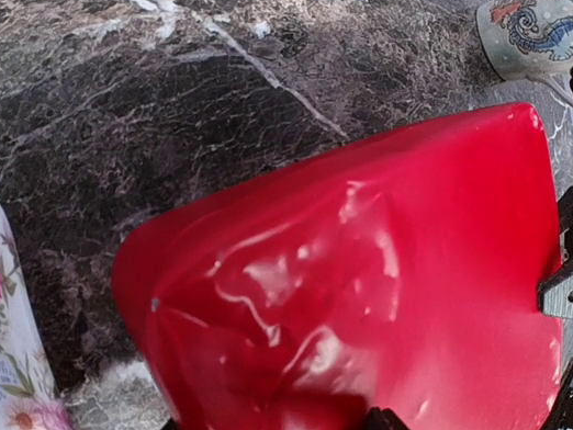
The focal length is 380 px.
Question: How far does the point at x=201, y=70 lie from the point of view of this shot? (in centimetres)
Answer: 13.0 centimetres

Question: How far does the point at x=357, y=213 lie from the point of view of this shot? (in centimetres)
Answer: 8.8 centimetres

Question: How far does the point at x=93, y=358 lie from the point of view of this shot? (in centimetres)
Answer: 10.5 centimetres

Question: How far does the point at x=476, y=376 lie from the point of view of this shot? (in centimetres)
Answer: 12.3 centimetres

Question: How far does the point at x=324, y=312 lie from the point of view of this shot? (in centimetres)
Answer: 8.3 centimetres

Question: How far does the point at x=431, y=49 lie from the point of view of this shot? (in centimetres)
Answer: 21.7 centimetres

